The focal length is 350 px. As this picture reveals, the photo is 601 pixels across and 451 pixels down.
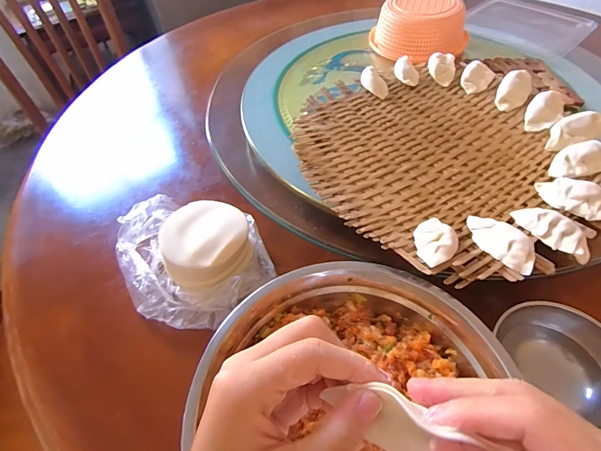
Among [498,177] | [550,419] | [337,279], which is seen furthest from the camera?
[498,177]

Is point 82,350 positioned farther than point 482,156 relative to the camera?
No

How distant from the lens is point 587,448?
0.384 ft

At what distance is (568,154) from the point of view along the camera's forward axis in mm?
413

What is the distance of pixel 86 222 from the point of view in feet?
1.510

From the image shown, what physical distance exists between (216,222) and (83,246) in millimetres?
195

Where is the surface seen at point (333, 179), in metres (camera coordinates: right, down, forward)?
(0.037, -0.052, 0.399)

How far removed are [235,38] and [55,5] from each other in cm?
70.3

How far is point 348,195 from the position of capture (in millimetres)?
379

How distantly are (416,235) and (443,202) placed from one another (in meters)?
0.079

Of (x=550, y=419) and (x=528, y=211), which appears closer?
(x=550, y=419)

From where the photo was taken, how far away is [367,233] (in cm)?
33.2

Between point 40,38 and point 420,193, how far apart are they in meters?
1.341

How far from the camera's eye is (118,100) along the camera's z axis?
745mm

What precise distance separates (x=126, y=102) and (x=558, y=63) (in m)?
0.829

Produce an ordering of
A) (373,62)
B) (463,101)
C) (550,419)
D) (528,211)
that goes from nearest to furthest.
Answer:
(550,419) < (528,211) < (463,101) < (373,62)

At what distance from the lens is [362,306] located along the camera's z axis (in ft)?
1.127

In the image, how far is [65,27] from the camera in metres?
1.168

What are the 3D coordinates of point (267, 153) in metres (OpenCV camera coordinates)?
(-0.045, -0.097, 0.478)

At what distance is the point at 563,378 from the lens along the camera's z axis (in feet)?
0.974

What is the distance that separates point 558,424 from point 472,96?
1.653ft

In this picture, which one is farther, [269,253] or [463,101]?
[463,101]

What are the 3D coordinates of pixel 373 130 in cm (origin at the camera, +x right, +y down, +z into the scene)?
(9.9, -12.8, 47.9)
